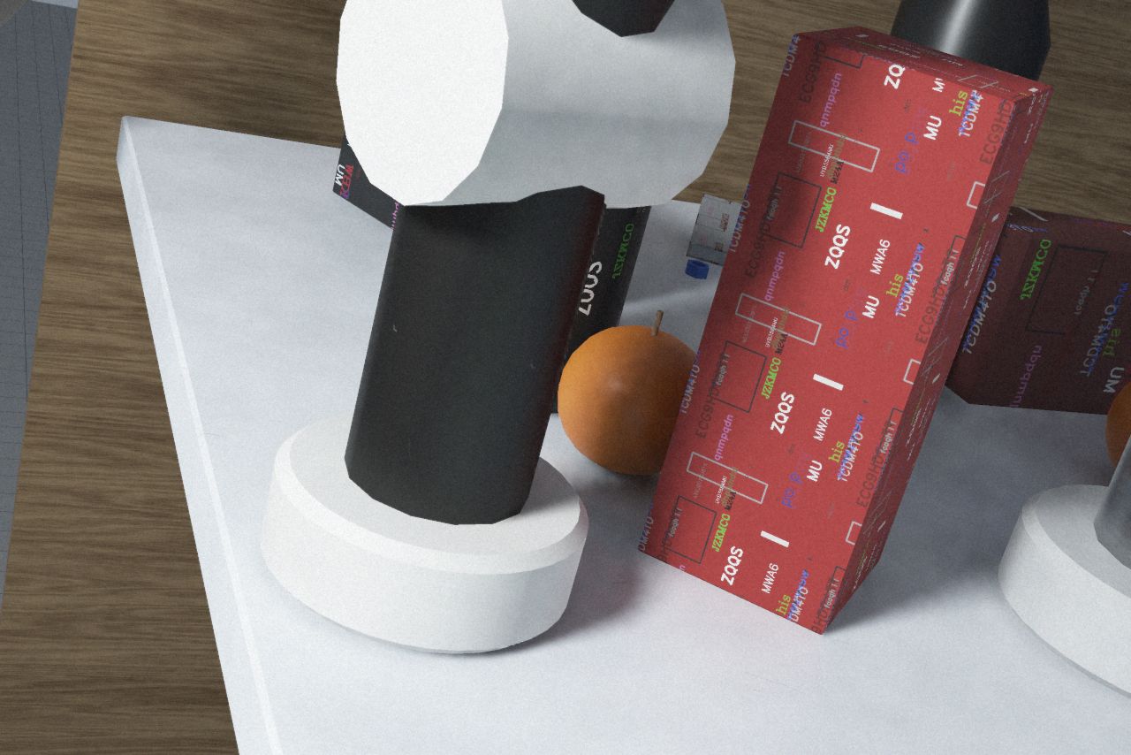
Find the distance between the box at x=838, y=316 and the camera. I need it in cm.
49.8 centimetres
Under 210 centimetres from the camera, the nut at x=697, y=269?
Yes
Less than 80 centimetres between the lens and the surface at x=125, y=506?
No
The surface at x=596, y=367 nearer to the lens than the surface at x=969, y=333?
Yes
